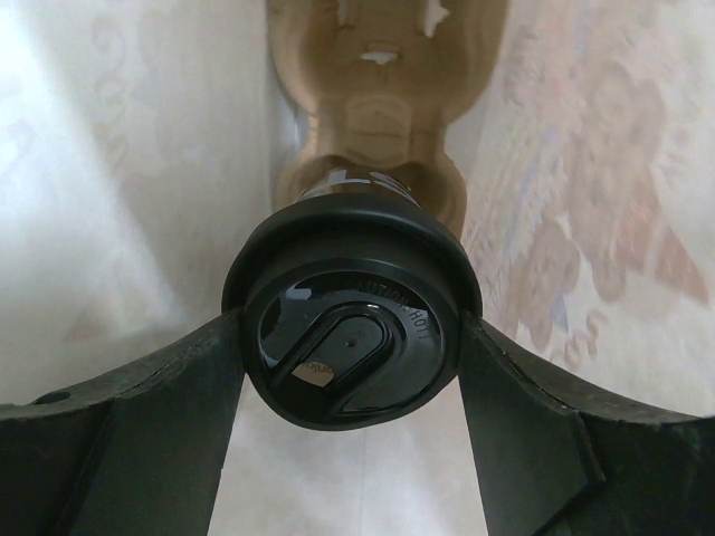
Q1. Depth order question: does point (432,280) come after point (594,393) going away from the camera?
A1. Yes

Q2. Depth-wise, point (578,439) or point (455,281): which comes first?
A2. point (578,439)

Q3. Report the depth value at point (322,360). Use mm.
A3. 147

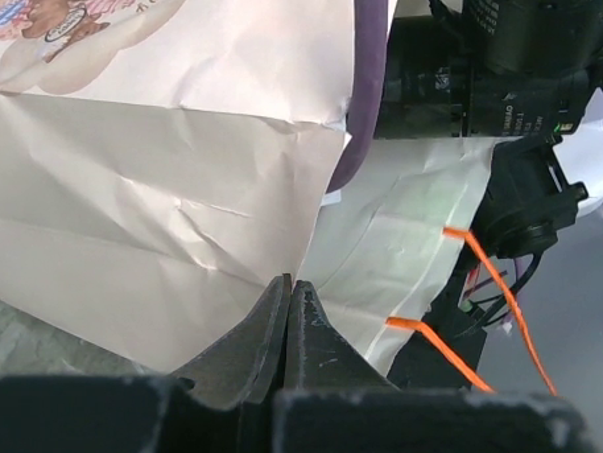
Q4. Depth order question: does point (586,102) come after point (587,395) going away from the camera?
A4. No

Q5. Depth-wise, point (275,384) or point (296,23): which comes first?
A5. point (275,384)

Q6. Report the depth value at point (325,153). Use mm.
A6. 133

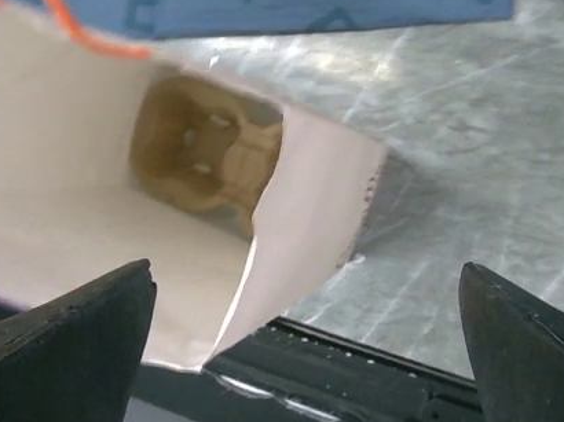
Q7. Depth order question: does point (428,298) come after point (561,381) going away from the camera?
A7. Yes

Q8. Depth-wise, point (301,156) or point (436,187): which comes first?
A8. point (301,156)

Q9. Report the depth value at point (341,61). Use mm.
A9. 457

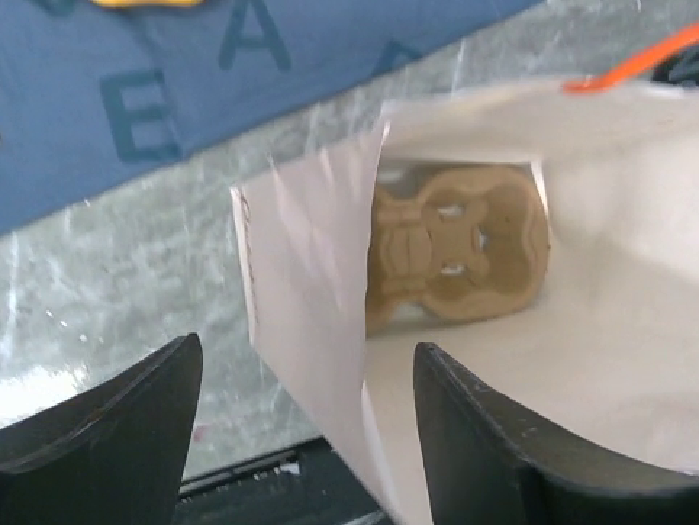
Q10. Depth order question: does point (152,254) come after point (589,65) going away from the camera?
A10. No

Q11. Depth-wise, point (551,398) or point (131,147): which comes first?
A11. point (551,398)

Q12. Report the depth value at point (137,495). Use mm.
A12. 99

